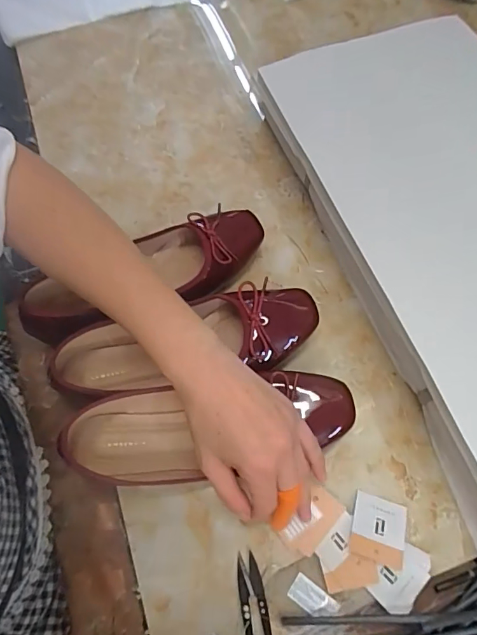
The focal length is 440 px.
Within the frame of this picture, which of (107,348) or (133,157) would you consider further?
(133,157)

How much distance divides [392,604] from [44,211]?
407 millimetres

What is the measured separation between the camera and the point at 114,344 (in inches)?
16.64

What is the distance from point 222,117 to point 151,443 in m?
0.440

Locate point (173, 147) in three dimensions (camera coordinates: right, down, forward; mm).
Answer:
(-83, -218, 563)

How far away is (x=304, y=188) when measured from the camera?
20.43 inches

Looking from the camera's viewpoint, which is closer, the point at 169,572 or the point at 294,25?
the point at 169,572

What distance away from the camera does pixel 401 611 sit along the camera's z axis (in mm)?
347

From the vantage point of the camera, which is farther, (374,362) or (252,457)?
(374,362)

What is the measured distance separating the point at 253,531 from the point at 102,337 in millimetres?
219

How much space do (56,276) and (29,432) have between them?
171 mm

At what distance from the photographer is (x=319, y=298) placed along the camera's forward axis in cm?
46.9

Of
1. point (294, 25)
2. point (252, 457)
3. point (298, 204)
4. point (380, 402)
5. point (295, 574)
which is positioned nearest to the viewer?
point (252, 457)

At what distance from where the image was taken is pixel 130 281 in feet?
1.073

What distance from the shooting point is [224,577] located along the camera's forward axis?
1.202ft

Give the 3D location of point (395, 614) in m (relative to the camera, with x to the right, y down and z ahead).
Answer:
(0.123, 0.233, 0.345)

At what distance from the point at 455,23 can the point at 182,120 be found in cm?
34.7

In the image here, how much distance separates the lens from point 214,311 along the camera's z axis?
441 millimetres

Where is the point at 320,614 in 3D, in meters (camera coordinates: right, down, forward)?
(0.065, 0.238, 0.352)

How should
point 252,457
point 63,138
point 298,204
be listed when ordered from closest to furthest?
1. point 252,457
2. point 298,204
3. point 63,138

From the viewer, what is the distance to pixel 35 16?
26.58 inches

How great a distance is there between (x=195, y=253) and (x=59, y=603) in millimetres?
364

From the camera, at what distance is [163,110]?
587mm
